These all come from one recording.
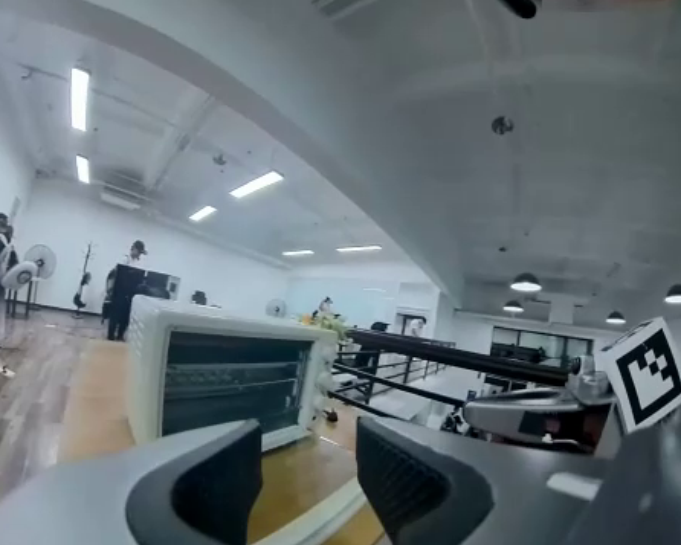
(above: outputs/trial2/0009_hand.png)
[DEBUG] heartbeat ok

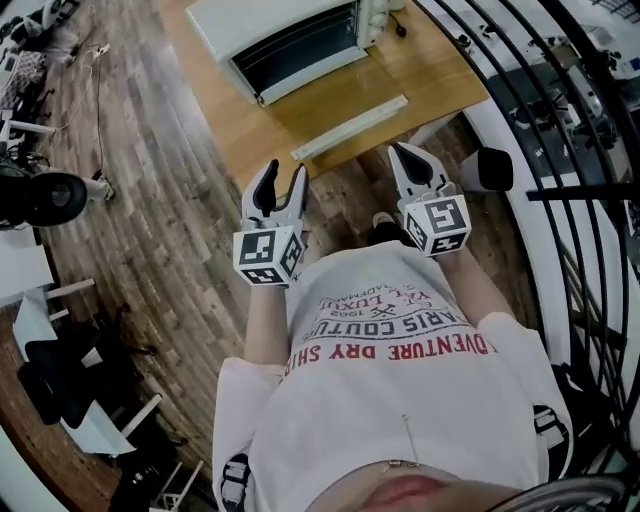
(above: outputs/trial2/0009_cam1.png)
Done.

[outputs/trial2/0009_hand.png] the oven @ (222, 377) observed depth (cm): 36
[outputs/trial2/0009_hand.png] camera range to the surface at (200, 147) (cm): 325
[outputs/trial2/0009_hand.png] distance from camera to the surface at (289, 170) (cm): 383
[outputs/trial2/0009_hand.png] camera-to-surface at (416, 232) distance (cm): 288
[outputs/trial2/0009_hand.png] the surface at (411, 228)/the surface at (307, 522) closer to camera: surface at (307, 522)
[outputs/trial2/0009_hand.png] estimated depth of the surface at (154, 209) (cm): 444
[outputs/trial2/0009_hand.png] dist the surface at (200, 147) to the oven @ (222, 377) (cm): 423
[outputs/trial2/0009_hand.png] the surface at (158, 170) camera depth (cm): 365
